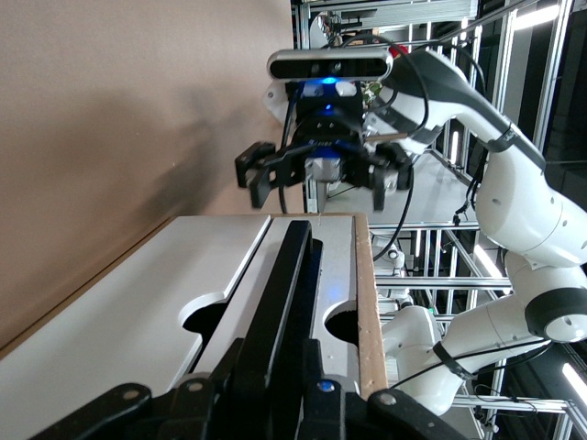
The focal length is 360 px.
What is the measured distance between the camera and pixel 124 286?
257 millimetres

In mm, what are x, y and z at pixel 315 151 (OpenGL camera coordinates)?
(18, 69, -342)

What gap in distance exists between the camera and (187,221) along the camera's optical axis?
14.35 inches

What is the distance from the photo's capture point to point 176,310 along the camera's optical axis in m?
0.225

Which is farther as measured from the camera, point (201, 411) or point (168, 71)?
point (168, 71)

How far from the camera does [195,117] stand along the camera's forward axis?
45.5cm

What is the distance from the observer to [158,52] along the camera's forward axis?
14.37 inches

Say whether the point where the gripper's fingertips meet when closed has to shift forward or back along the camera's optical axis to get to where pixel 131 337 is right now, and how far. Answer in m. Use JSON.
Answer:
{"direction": "forward", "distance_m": 0.040}

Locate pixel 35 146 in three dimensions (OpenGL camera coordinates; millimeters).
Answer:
(-163, 49, -220)

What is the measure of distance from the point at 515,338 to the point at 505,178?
0.988ft

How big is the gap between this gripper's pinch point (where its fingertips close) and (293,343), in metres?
0.011

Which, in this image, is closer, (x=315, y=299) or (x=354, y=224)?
(x=315, y=299)

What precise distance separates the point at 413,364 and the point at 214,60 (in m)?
0.689

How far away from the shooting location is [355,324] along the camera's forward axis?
20.7 centimetres

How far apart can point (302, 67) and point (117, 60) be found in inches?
6.22

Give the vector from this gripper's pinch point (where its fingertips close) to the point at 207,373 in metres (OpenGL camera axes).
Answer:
(-0.035, -0.014, -0.015)

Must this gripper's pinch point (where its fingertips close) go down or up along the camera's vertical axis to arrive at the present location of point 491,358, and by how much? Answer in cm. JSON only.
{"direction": "down", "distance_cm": 18.8}

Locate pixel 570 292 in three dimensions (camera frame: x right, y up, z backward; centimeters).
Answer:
(39.8, -10.0, -51.3)

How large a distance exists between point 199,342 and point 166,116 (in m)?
0.271

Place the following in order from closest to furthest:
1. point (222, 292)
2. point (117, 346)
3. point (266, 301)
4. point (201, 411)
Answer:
point (201, 411), point (266, 301), point (117, 346), point (222, 292)

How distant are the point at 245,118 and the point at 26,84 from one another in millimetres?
480

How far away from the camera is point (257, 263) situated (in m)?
0.277

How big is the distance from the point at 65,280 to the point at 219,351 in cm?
13.2

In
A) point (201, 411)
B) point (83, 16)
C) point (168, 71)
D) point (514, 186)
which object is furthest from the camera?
point (514, 186)

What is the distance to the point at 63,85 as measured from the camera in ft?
0.797

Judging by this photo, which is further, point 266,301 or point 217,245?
point 217,245

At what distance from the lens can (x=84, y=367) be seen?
185 millimetres
